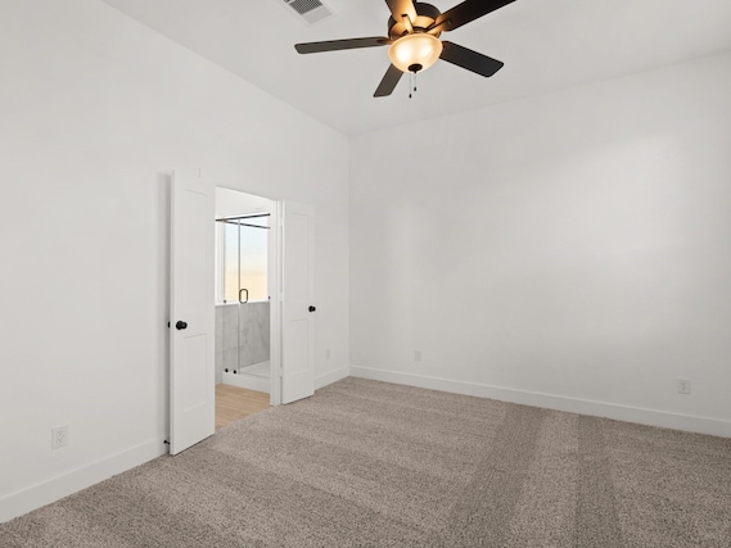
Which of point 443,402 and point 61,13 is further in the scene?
point 443,402

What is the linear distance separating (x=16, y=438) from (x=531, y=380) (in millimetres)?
4179

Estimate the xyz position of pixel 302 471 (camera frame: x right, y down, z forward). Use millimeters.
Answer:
(-434, 1355, 2664)

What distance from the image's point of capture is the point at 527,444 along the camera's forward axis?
3.15 metres

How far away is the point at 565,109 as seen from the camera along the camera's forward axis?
12.9 ft

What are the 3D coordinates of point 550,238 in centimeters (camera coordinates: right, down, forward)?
(187, -37, 401)

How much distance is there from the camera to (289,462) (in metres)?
2.79

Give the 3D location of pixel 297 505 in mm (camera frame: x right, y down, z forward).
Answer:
(-401, 1354, 2276)

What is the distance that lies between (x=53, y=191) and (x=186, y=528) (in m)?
2.11

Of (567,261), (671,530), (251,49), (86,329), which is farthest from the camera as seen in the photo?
(567,261)

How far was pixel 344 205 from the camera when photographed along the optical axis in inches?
204

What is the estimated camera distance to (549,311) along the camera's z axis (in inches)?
158

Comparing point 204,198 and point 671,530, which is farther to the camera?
point 204,198

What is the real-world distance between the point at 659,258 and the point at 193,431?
4.24m

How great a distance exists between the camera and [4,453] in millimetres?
2111

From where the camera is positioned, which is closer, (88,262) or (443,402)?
(88,262)

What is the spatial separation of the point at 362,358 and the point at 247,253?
7.77 ft

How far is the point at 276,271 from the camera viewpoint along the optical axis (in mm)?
4133

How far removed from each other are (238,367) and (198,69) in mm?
3488

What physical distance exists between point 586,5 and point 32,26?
11.5 ft

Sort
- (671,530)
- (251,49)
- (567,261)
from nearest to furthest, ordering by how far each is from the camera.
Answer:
1. (671,530)
2. (251,49)
3. (567,261)

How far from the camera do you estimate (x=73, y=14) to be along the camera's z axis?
2.44 metres

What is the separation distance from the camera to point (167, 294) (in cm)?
298
